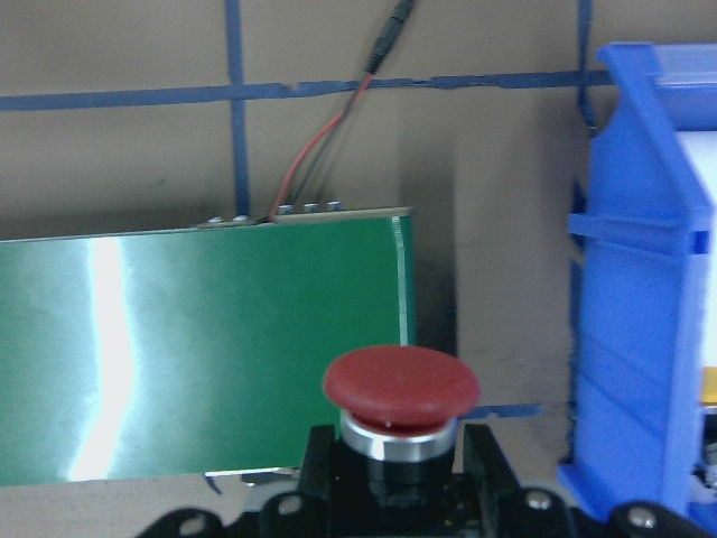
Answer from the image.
<question>For my lab report, what is the width of the red button?</question>
<answer>Roughly 0.041 meters</answer>
<question>Give me the range from the camera to the red button.</question>
<answer>Roughly 0.132 meters</answer>
